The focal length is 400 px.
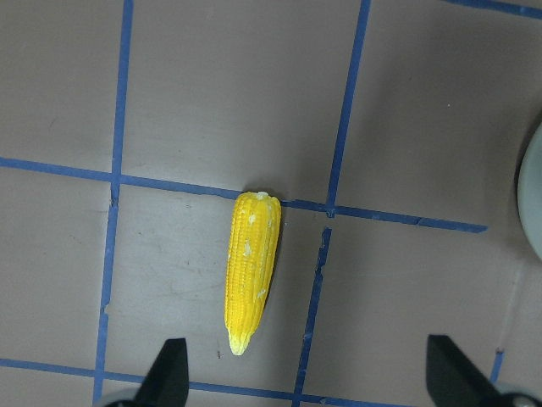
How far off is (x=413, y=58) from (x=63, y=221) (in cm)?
41.8

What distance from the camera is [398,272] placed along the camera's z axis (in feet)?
1.53

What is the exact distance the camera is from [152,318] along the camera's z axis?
1.548 feet

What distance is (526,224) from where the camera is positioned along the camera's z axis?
1.444ft

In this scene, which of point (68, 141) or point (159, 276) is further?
point (159, 276)

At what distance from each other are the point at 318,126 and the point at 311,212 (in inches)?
3.75

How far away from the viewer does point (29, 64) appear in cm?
39.9

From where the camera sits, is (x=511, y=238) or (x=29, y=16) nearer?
(x=29, y=16)

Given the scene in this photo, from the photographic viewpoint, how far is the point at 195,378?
490mm

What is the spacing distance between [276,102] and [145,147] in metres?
0.15

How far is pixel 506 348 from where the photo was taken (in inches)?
19.51

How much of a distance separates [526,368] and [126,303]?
50.7 centimetres

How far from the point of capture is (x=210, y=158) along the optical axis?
0.43 m

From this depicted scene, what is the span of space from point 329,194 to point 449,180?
0.14 meters

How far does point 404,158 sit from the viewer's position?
43.6 cm

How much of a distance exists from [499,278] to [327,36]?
0.34m

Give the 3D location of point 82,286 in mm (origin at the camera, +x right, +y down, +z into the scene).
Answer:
(-228, 95, 460)

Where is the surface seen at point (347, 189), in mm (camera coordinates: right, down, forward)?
(78, -16, 442)

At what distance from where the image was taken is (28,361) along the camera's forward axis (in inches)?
18.97

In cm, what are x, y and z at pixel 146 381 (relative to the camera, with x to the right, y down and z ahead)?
(-4.2, 5.7, 12.6)

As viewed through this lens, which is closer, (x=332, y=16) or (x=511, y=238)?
(x=332, y=16)
